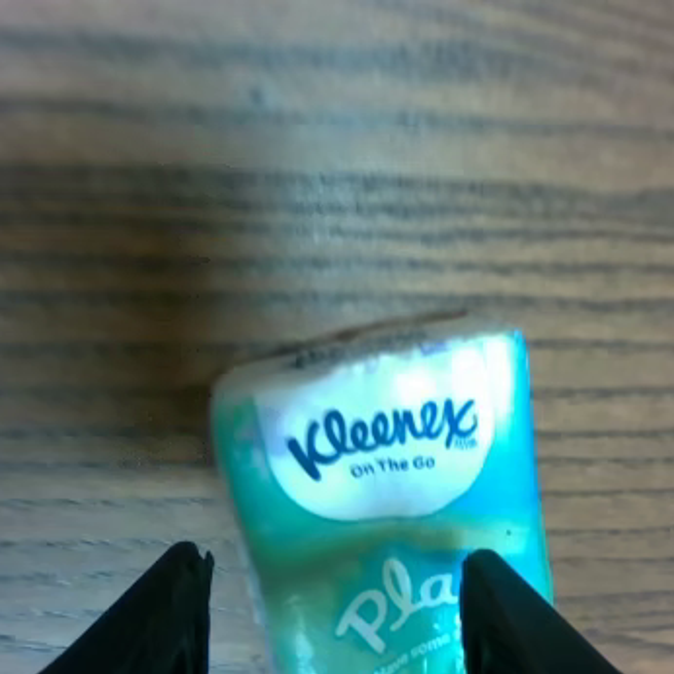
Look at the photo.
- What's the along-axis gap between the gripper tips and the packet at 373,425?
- 23 mm
